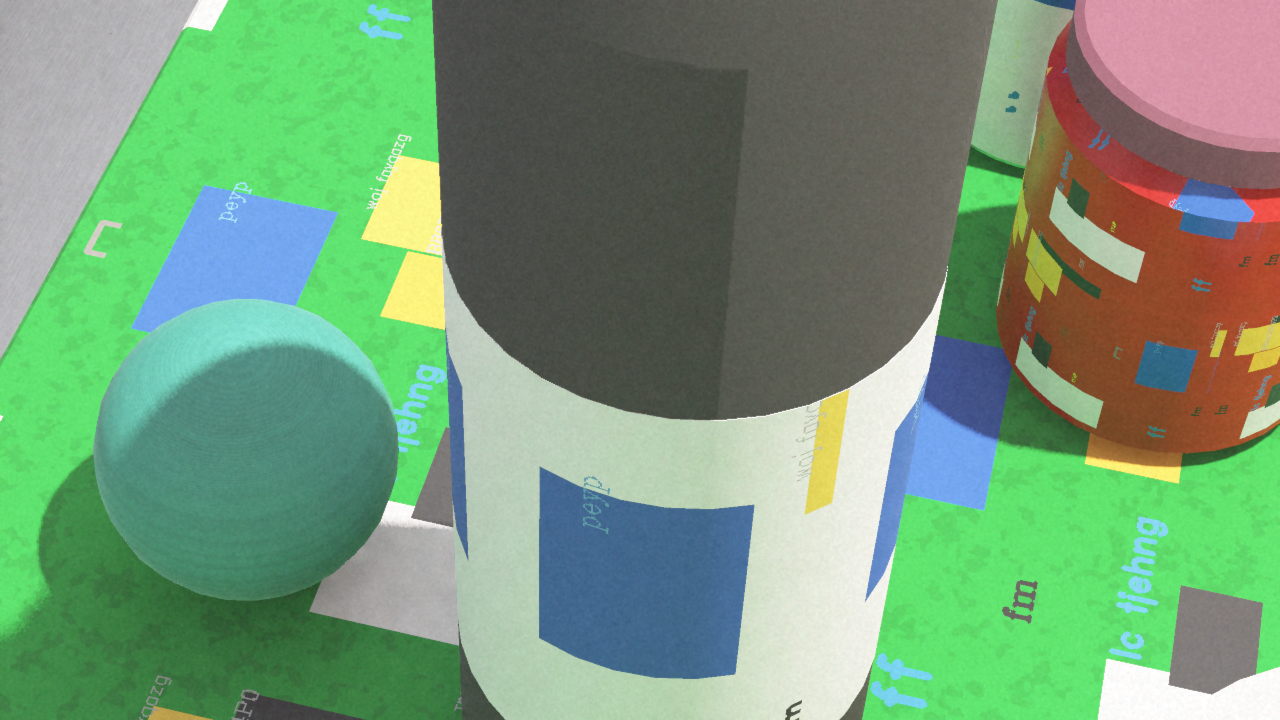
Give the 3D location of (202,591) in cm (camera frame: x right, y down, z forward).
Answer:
(-9.5, 5.0, 53.4)

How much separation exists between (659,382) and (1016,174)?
287 millimetres

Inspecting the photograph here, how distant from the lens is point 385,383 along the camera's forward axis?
60.1 centimetres

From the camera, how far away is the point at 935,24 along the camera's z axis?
1.139 ft

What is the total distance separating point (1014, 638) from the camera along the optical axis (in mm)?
558

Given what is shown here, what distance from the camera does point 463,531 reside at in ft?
1.533

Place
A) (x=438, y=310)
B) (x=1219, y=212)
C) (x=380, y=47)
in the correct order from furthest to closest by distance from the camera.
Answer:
1. (x=380, y=47)
2. (x=438, y=310)
3. (x=1219, y=212)

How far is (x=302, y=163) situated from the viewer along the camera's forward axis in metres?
0.649

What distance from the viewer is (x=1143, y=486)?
0.588 meters

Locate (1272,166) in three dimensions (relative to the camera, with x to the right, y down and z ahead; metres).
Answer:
(0.133, -0.041, 0.518)

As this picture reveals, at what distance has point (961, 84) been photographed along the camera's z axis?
36.7cm

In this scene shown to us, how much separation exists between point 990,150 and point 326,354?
8.27 inches

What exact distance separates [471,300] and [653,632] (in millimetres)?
76

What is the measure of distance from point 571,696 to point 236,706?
0.105m

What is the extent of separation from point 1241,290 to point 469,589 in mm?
188

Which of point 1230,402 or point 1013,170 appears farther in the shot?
point 1013,170

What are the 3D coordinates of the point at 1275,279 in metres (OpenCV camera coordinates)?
(0.140, -0.018, 0.542)

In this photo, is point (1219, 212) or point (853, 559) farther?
point (1219, 212)

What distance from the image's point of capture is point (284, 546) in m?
0.520

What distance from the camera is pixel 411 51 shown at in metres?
0.678

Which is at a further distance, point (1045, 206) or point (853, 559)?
point (1045, 206)

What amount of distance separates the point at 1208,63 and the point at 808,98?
211 millimetres

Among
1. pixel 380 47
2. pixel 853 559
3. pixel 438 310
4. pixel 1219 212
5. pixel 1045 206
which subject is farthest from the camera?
pixel 380 47
